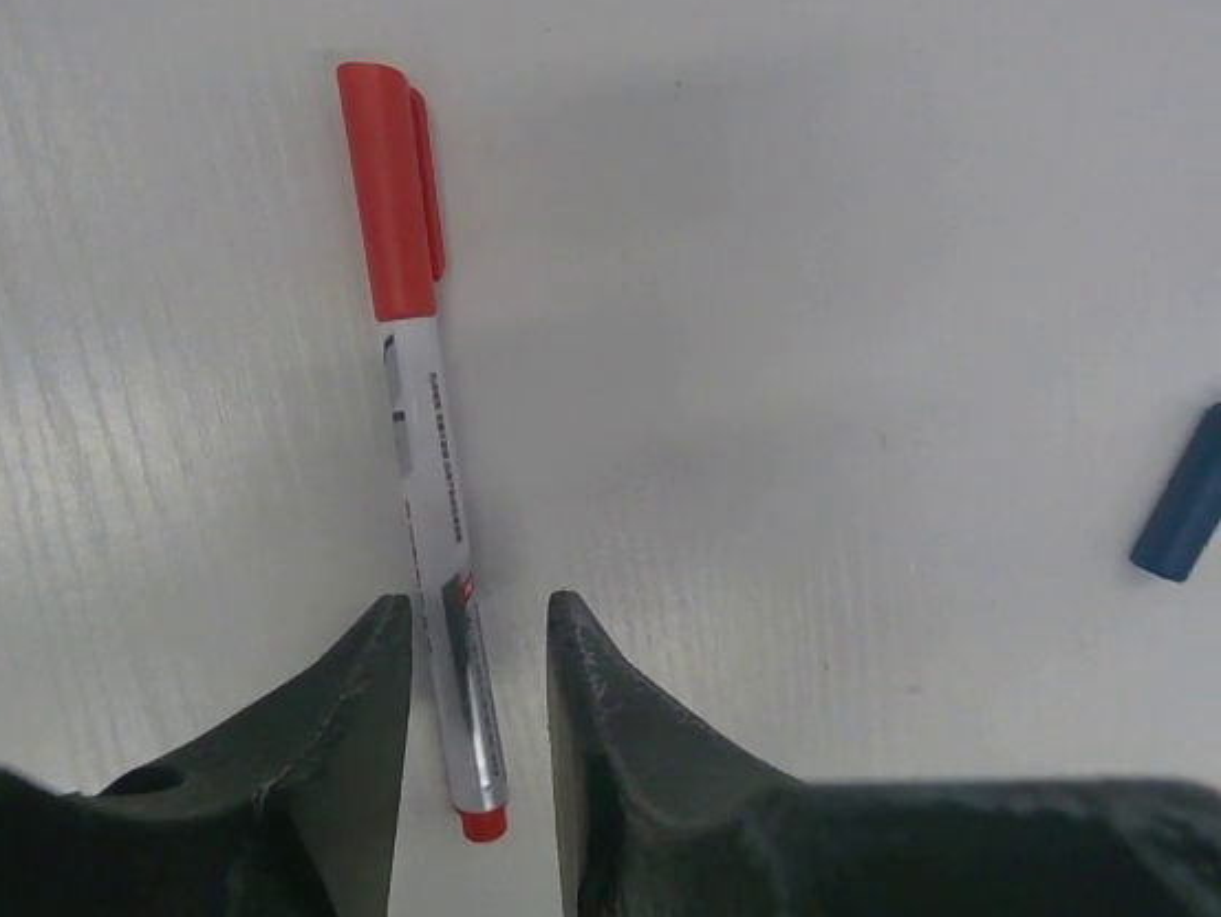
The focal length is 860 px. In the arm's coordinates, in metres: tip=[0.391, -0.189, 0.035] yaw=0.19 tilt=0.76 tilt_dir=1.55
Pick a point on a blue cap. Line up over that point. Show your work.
Blue cap: pixel (1184, 519)
Where the gripper would land: (472, 597)
Error right in the picture ≈ 0.159 m
Error up in the picture ≈ 0.010 m
Picture right, in the arm's axes = (cos(yaw), sin(yaw)) = (cos(0.19), sin(0.19)) = (0.982, 0.189)
Picture up, in the arm's axes = (-sin(yaw), cos(yaw)) = (-0.189, 0.982)
Move = error right · picture right + error up · picture up = 0.159 · (0.982, 0.189) + 0.010 · (-0.189, 0.982) = (0.154, 0.040) m
Goal = tip + move = (0.391, -0.189) + (0.154, 0.040) = (0.545, -0.149) m
Length of the move = √(0.154² + 0.040²) = 0.159 m
Already lined up (within 0.02 m)? 0.159 ≥ 0.02, so no
